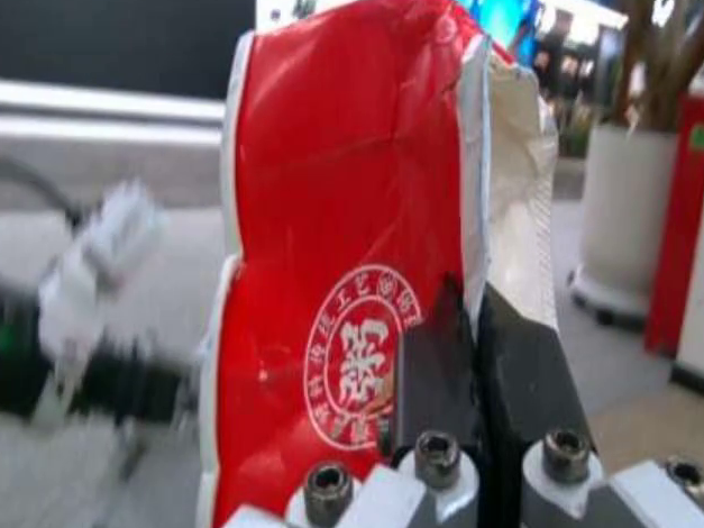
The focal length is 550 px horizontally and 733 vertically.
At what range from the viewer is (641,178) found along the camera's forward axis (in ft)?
5.083

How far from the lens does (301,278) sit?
0.156 meters

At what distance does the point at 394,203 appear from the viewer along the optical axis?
147mm

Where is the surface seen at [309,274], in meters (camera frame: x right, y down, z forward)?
(-0.012, 0.002, 0.155)

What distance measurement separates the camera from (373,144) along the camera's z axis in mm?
151

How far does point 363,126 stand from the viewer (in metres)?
0.153

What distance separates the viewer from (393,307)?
14.6 cm

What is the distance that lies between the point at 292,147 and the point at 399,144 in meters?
0.032

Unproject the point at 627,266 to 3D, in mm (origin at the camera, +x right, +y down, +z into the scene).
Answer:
(865, 4, 1614)

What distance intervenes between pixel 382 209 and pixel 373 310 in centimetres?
2.1

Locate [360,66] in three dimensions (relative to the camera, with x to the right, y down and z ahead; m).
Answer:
(0.003, -0.041, 0.155)

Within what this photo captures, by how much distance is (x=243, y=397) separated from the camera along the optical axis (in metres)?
0.158

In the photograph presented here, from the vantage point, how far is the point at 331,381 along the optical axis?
149 mm

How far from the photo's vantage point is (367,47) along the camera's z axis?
15.5cm

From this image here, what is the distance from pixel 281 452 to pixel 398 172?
6.6 cm
